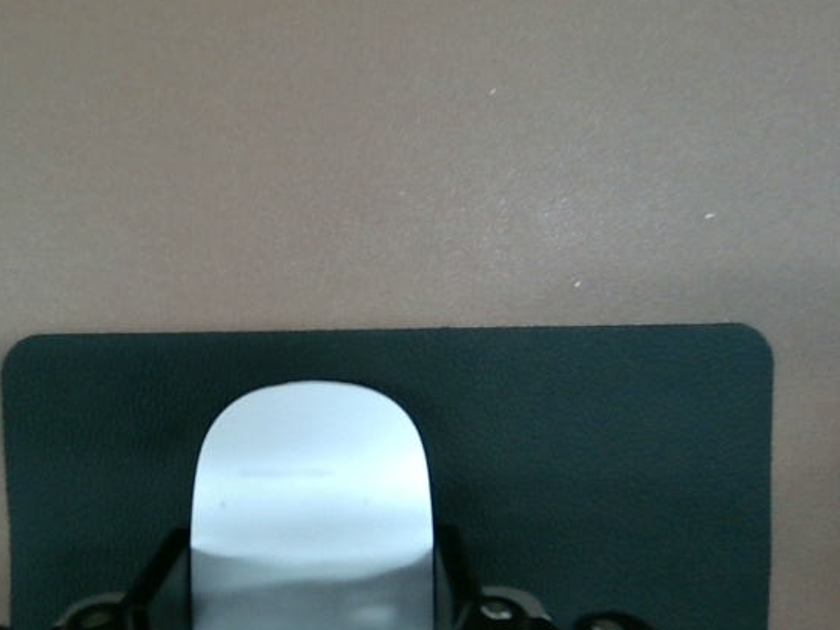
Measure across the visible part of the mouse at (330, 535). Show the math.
Physical size ≈ 5.7 cm
Edge pixels: (191, 535), (433, 535)
Apparent size = 433 - 191 = 242 px
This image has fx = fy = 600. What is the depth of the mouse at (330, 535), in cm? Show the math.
Distance from the camera = focal length × physical size / apparent size = 600 × 5.7 / 242 = 14.1 cm
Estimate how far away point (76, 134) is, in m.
0.151
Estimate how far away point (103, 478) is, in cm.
15.8
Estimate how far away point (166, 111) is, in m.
0.152
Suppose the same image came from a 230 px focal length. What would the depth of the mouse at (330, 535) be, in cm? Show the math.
Distance from the camera = focal length × physical size / apparent size = 230 × 5.7 / 242 = 5.4 cm
